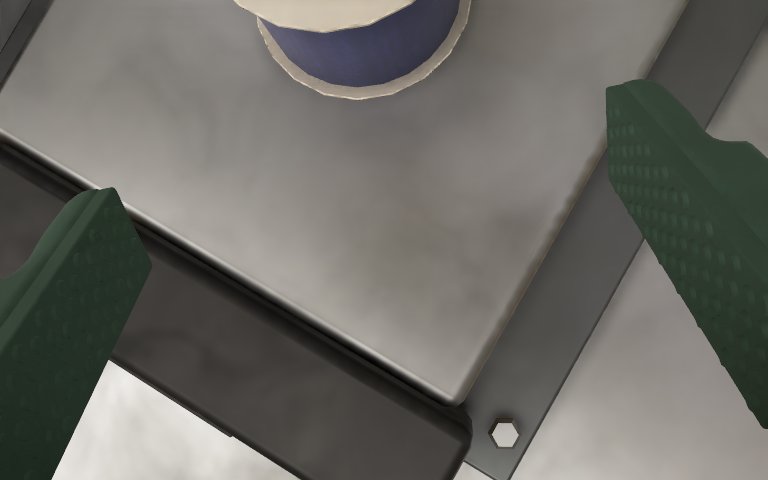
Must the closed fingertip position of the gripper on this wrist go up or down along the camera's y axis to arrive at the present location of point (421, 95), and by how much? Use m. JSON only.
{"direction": "up", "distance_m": 0.045}

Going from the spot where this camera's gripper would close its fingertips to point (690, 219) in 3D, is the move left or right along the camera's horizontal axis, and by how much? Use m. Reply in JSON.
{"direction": "right", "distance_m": 0.050}

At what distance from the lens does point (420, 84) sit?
26.8 centimetres

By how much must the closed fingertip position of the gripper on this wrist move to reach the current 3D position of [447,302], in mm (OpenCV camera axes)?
(29, 36, 113)

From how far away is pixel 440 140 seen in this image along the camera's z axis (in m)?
0.265

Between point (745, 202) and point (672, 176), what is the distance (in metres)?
0.014

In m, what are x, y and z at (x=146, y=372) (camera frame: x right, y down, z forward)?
(-0.092, 0.051, 0.260)

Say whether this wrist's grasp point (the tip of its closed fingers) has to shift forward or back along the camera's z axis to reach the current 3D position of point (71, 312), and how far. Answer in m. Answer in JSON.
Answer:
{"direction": "back", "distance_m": 0.025}

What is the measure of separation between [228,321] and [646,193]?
180 millimetres

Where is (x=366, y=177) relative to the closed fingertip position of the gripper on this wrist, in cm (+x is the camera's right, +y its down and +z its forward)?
(-0.2, -1.3, 12.2)

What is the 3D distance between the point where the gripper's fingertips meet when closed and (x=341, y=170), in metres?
0.125

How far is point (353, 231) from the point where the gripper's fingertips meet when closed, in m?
0.121

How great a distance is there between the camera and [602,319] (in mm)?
290

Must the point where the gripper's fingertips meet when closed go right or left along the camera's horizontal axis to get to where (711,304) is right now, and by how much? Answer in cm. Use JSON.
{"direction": "right", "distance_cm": 5.2}

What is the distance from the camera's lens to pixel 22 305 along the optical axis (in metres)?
0.111

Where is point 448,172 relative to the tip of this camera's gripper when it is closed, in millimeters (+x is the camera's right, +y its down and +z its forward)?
(30, -14, 118)

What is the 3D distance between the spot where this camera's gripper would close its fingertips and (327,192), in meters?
0.124

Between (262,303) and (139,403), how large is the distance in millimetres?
96

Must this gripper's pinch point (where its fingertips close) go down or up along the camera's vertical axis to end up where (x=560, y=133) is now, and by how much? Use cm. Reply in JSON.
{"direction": "up", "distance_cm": 2.9}

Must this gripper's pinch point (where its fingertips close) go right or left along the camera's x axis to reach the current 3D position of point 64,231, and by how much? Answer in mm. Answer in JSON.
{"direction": "left", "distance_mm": 57}
